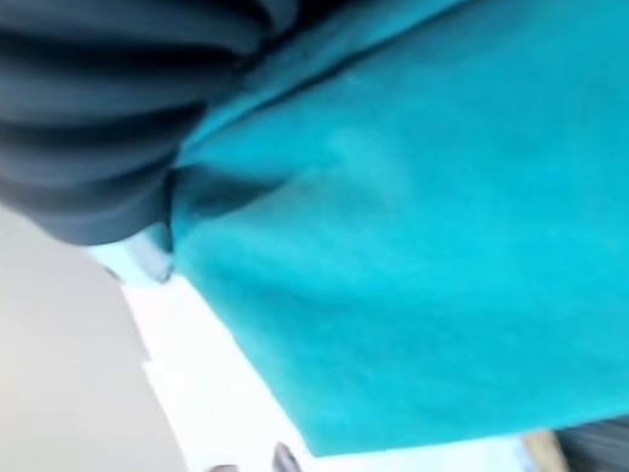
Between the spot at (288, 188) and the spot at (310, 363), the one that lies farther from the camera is the spot at (310, 363).
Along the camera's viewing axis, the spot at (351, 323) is 0.116m out.
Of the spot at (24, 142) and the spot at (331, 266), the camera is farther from the spot at (331, 266).
